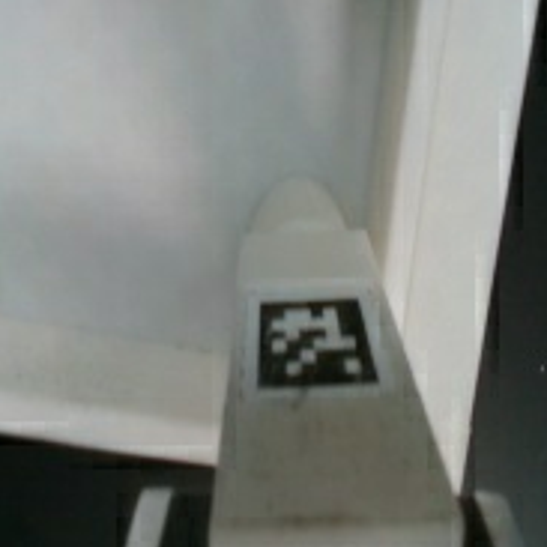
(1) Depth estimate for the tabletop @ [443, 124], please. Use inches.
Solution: Estimated at 4.4 inches.
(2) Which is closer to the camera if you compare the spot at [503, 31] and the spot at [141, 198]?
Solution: That's the spot at [503, 31].
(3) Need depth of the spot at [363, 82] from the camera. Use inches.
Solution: The camera is 5.3 inches from the spot at [363, 82].
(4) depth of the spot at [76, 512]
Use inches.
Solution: I'd estimate 6.6 inches.
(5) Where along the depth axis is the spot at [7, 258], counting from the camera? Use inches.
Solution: I'd say 5.7 inches.
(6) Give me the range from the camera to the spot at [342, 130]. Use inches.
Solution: 5.4 inches or so.
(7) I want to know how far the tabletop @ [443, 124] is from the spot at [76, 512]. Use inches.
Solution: I'd say 5.5 inches.
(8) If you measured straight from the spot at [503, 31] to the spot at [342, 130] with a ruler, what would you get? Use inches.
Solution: The distance is about 1.8 inches.
